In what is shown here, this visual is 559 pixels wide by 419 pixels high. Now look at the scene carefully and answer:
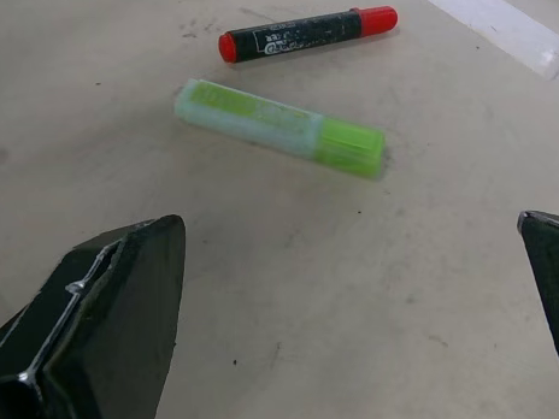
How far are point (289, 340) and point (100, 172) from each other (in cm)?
10.4

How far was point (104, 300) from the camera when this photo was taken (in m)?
0.067

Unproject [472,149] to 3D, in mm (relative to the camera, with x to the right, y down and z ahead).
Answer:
(94, -29, 226)

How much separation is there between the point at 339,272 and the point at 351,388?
42 millimetres

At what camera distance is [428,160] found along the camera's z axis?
0.717 feet

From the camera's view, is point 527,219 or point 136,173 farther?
point 136,173

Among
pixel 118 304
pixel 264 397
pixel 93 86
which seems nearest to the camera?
pixel 118 304

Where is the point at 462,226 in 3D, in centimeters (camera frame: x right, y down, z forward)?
(7.8, 0.8, 20.1)

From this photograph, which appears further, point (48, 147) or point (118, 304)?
point (48, 147)

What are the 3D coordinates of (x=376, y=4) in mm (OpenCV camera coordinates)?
(60, -127, 283)

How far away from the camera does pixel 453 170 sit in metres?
0.218

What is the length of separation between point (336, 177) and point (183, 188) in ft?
0.215

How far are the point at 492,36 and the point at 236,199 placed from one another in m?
0.199

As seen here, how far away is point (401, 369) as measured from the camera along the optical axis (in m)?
0.168

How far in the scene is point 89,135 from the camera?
8.24 inches

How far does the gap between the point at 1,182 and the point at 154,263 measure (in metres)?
0.149

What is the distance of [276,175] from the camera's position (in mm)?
205

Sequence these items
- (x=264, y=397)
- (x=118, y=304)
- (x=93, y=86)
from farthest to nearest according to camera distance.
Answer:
(x=93, y=86) → (x=264, y=397) → (x=118, y=304)

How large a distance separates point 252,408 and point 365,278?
6.3 centimetres

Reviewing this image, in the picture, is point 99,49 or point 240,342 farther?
point 99,49

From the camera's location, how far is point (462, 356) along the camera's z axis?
17.2 centimetres

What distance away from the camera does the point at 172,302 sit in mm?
94

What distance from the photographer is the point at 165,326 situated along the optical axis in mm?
89
